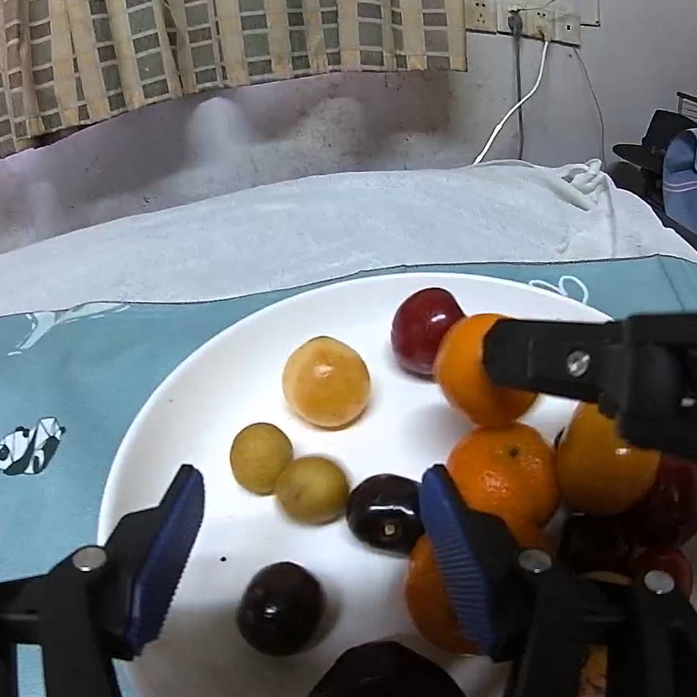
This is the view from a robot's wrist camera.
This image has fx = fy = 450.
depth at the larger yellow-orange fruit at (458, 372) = 14 cm
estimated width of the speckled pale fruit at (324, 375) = 4 cm
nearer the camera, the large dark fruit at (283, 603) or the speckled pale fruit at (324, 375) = the large dark fruit
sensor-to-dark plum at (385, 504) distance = 14 cm
